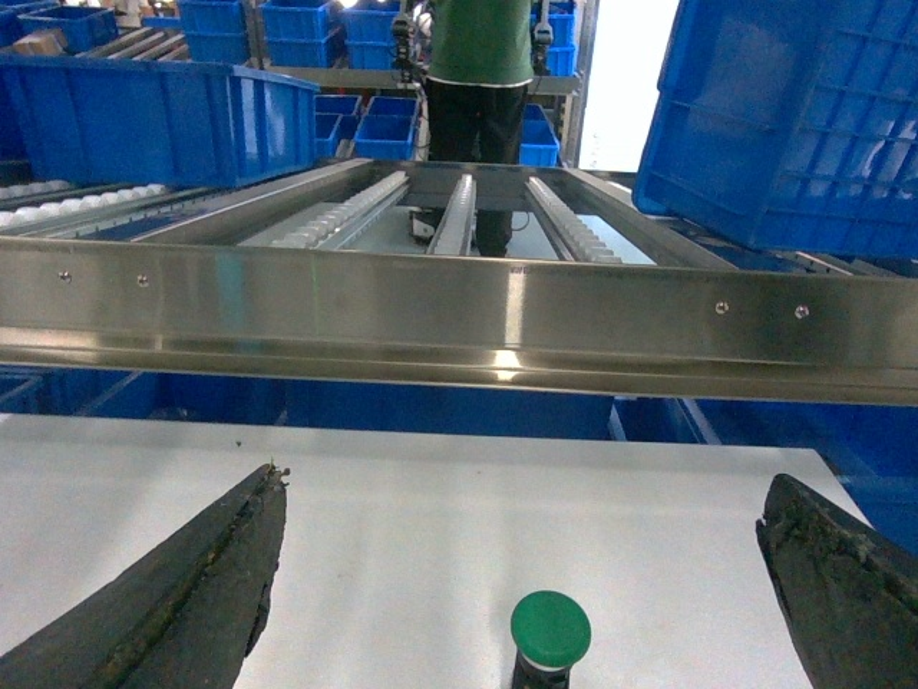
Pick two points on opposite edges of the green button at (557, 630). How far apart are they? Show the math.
True span ≈ 3.7 cm
Edges: (511, 630), (590, 630)
Apparent span = 590 - 511 = 79 px
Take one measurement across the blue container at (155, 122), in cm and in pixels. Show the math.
True span ≈ 49.6 cm
Edges: (17, 118), (312, 128)
Apparent span = √((312 - 17)² + (128 - 118)²) = 295 px
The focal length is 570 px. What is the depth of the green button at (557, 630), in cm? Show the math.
Depth = focal length × true span / apparent span = 570 × 3.7 / 79 = 26.7 cm
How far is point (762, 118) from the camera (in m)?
0.447
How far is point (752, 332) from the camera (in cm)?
41.6
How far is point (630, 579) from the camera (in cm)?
38.3
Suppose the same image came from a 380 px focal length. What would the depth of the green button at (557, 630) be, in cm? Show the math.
Depth = focal length × true span / apparent span = 380 × 3.7 / 79 = 17.8 cm
